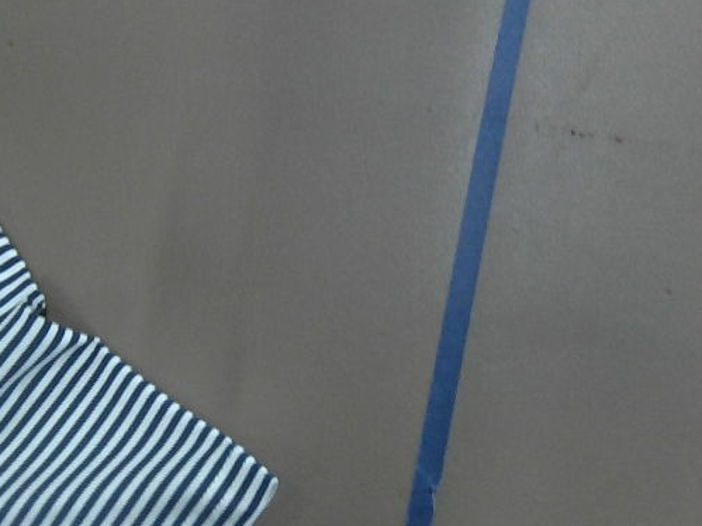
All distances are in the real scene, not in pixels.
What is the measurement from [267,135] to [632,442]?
0.613 ft

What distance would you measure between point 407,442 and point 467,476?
25 millimetres

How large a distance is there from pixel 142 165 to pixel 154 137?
0.52 inches

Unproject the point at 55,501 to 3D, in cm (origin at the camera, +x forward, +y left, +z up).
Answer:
(24.2, 11.4, -9.2)

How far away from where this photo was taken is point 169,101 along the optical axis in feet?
0.922

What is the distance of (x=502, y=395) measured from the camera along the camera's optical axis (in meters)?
0.247

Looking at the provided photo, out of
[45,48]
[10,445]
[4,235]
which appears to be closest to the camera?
[10,445]

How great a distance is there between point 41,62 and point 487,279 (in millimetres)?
216

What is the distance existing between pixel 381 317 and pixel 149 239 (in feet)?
0.331

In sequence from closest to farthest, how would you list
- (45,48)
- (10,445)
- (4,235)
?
(10,445) → (4,235) → (45,48)

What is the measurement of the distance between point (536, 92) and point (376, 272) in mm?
101

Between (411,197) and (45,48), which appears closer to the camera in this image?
(411,197)

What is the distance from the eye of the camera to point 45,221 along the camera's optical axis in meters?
0.271

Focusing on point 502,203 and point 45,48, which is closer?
point 502,203

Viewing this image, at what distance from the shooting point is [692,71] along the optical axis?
0.276 metres

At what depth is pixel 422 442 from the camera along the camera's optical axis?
244mm

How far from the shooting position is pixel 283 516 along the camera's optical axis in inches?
9.44

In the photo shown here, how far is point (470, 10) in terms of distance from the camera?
0.286 metres

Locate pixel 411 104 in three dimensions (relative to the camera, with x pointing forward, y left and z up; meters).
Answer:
(0.277, -0.025, 0.066)

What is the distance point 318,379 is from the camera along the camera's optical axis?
0.825ft

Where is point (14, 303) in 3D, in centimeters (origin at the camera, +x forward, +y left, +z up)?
(25.9, 13.7, -1.6)

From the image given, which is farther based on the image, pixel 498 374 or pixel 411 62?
pixel 411 62

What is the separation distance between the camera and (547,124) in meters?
0.272
